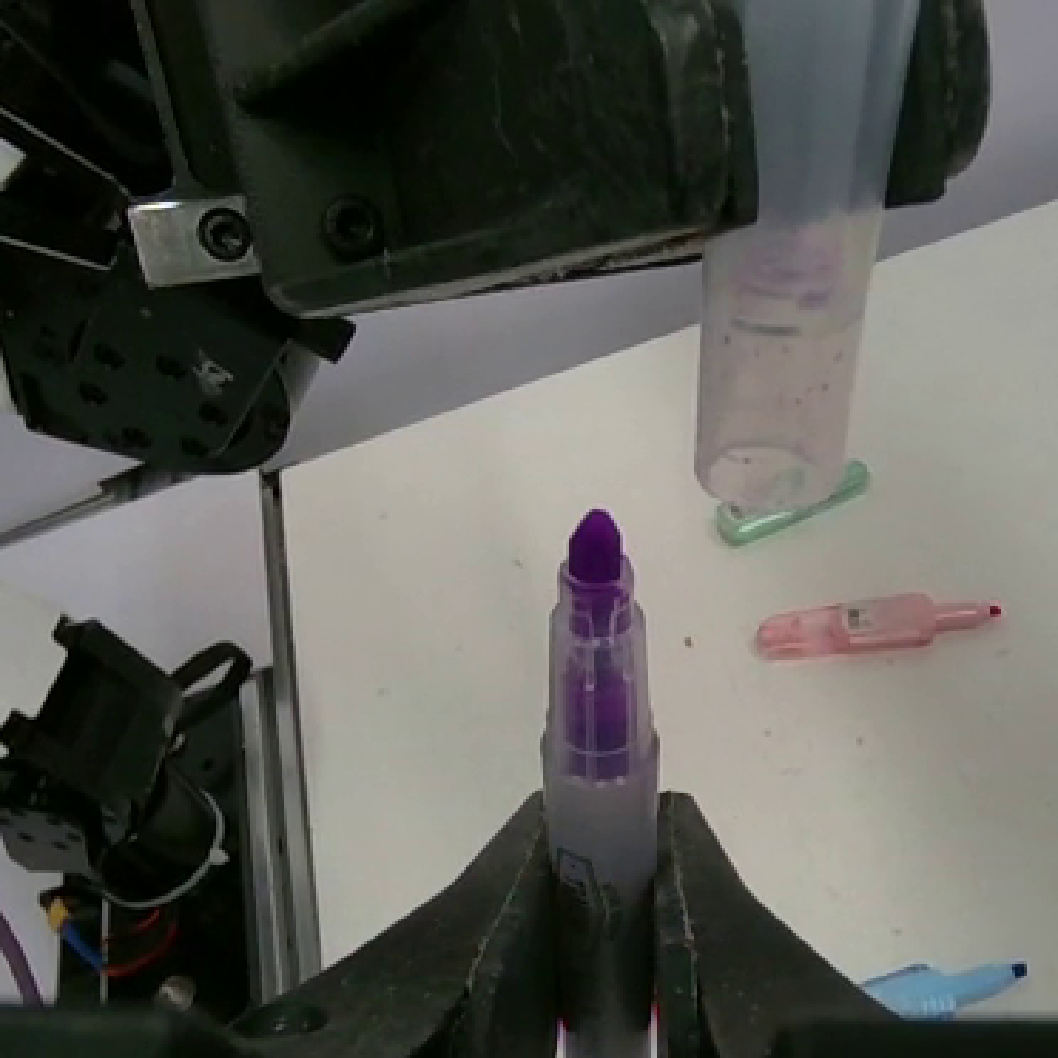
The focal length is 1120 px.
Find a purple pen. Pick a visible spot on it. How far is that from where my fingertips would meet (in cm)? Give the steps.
Where the fingertips would meet: pixel (613, 820), depth ≈ 14.9 cm
Purple pen: pixel (598, 749), depth ≈ 10.3 cm
Ahead = object depth − fingertip depth = 10.3 − 14.9 = -4.6 cm
Right of the fingertips ≈ 0.1 cm
Down from the fingertips ≈ -1.2 cm
Distance = √(ahead² + right² + down²) = √((-4.6)² + 0.1² + (-1.2)²) = 4.8 cm
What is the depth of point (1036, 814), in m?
0.475
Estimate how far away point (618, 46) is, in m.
0.071
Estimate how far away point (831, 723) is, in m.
0.523
